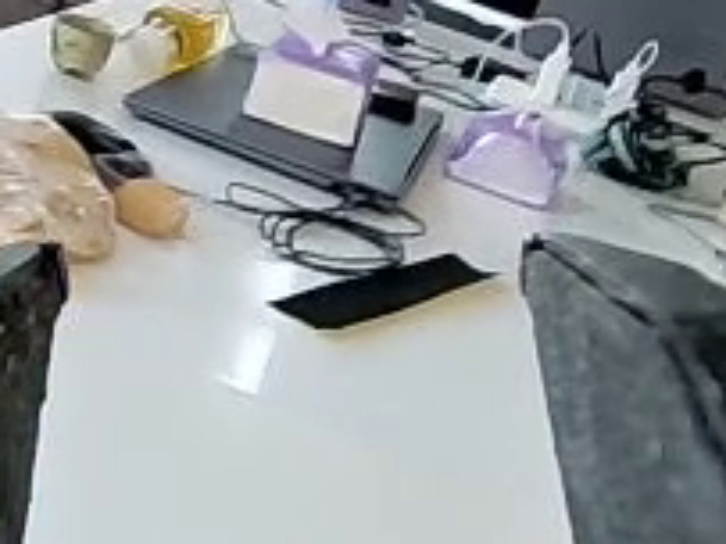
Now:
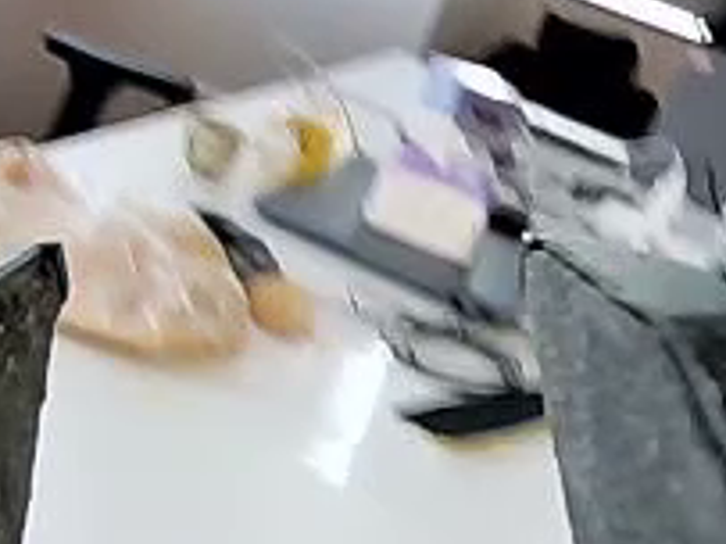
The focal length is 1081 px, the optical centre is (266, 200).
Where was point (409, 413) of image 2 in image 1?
[287, 305]
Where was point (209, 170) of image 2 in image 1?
[77, 69]
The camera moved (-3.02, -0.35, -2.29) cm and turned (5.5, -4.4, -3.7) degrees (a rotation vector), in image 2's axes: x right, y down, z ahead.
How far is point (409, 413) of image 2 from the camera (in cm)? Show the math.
Same point in image 1: (287, 305)
Lens distortion: small
Without the rotation = (287, 305) rotated by (-5.5, 4.4, 3.7) degrees = (361, 416)
Shift in x = 361 - 409 = -48 px
Pixels from centre = 361 - 266 = 95 px
Depth = (focal length * move right - pixels from centre * move ahead) / shift = (1081 * (-3.02) - 95 * (-2.29)) / (-48) = (-3264.62 - (-217.55)) / (-48) = -3047.07 / (-48) = 63.5 cm
